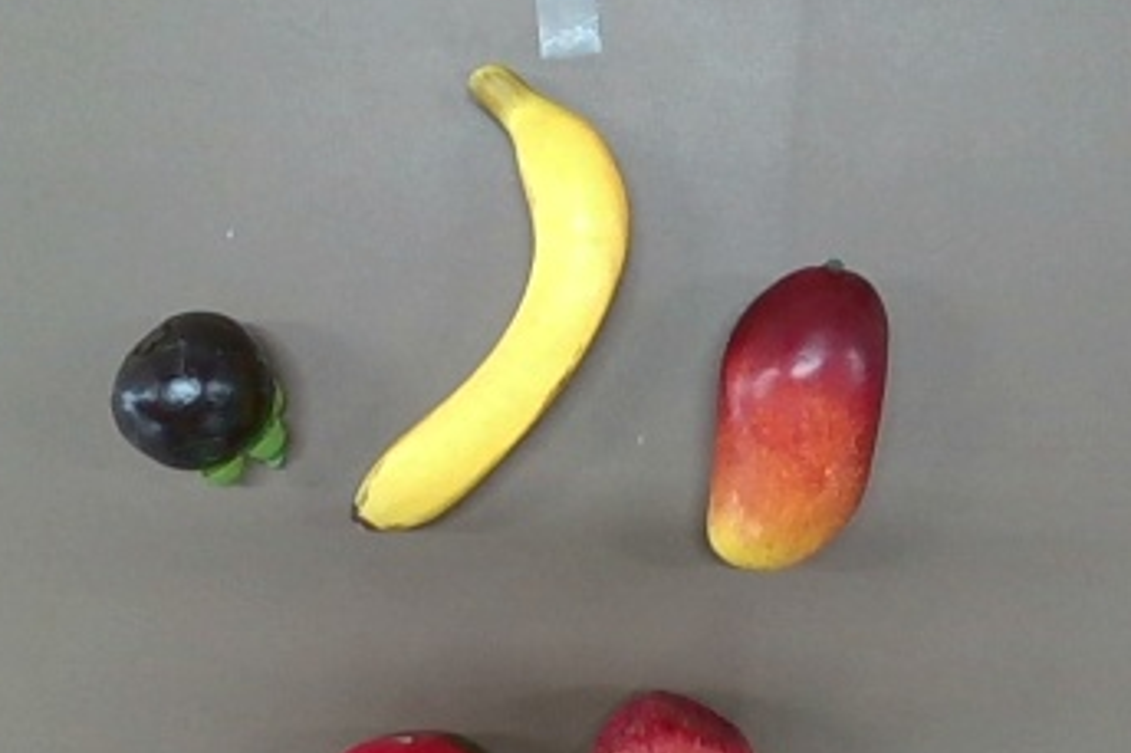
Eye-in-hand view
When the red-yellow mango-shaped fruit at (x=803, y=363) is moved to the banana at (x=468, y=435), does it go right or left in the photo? left
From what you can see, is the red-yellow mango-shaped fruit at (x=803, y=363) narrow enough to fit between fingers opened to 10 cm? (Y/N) Y
